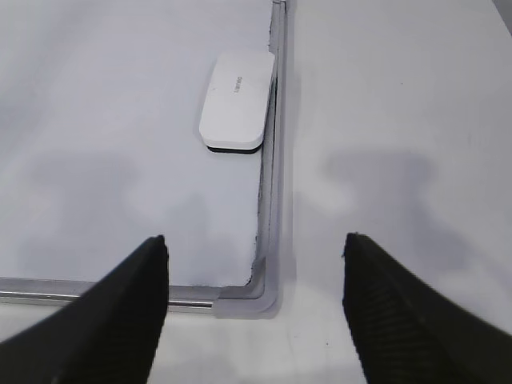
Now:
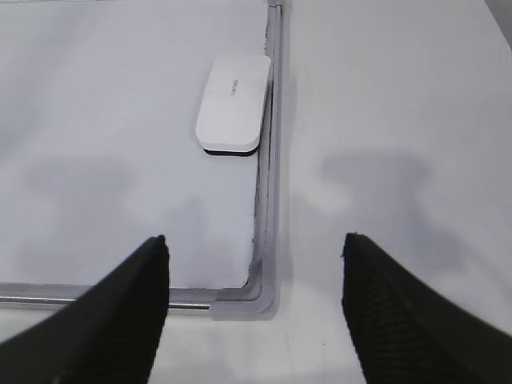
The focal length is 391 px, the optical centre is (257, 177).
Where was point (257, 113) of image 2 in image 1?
[261, 110]
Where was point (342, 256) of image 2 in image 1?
[342, 256]
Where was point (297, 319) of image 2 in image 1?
[299, 318]
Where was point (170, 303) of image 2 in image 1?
[173, 301]
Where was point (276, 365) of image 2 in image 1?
[278, 363]
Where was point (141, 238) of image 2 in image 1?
[142, 237]
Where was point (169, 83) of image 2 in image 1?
[172, 79]
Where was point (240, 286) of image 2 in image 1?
[243, 284]
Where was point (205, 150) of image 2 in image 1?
[208, 148]
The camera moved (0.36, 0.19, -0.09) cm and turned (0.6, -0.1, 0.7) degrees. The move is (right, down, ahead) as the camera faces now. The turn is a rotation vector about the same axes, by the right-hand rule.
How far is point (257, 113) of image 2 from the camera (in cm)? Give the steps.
In image 1: (261, 110)
Lens distortion: small
With the camera's turn undone = (261, 110) rotated by (-0.6, 0.1, -0.7) degrees = (261, 114)
Disparity in x = 261 - 257 = 4 px, too small to triangulate
Estimated depth ≈ 37.6 cm
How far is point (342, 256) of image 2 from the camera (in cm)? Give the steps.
In image 1: (342, 256)
Lens distortion: small
With the camera's turn undone = (342, 256) rotated by (-0.6, 0.1, -0.7) degrees = (344, 259)
Disparity in y = 259 - 256 = 3 px, too small to triangulate
Estimated depth ≈ 33.3 cm
